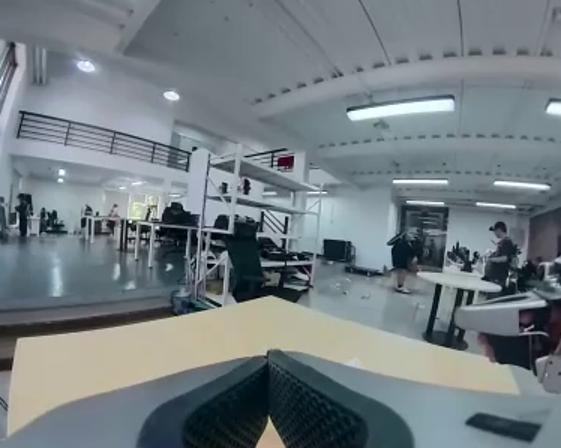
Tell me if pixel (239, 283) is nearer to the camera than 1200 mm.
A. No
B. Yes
A

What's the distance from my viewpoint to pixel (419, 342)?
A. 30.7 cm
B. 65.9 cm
B

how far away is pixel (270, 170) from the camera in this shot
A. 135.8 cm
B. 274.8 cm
B

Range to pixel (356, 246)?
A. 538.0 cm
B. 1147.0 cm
A

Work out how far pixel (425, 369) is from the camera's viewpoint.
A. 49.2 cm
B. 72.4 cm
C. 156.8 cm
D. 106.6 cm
A

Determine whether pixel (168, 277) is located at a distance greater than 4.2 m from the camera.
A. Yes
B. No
B

